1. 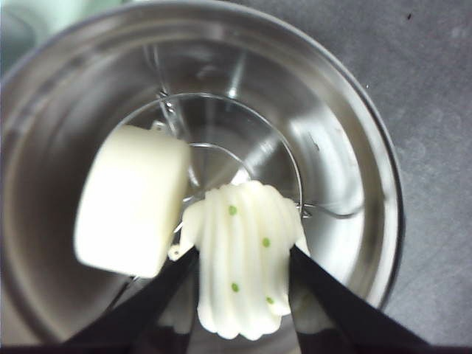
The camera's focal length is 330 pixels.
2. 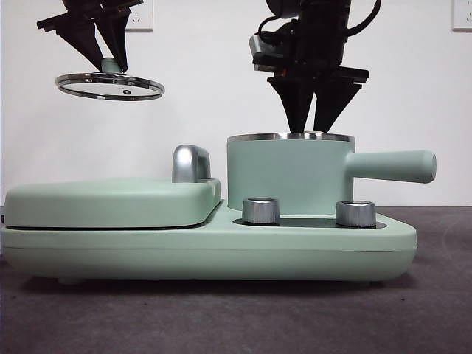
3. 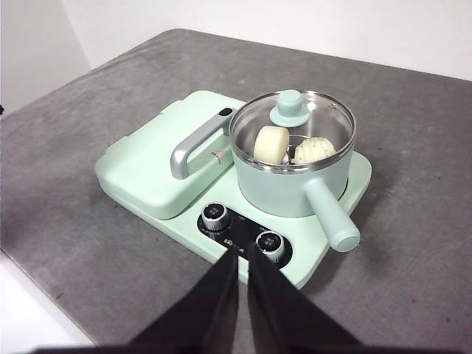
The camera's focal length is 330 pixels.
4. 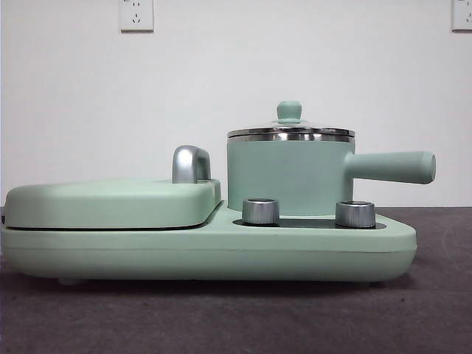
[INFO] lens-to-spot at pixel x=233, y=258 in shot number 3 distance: 109 millimetres
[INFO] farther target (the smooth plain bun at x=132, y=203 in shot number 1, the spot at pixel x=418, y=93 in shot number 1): The spot at pixel x=418, y=93 in shot number 1
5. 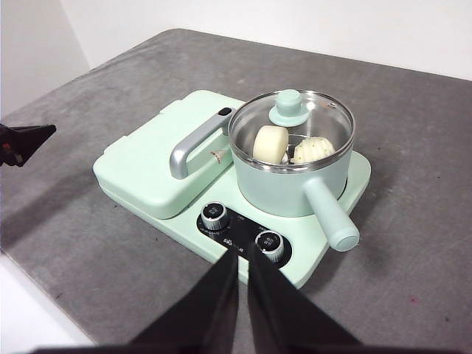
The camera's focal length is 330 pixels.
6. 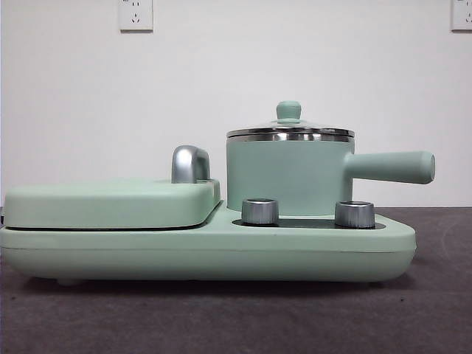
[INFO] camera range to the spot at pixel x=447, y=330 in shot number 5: 361 millimetres
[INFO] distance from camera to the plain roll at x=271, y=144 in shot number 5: 435 millimetres
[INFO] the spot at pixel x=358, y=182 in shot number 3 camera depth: 457 millimetres
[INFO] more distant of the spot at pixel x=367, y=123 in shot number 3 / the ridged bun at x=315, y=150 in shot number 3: The spot at pixel x=367, y=123 in shot number 3
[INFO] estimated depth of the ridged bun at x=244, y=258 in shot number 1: 112 millimetres
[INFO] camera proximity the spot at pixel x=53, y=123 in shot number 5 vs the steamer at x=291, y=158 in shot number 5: The steamer at x=291, y=158 in shot number 5
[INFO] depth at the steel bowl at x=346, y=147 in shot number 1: 213 millimetres
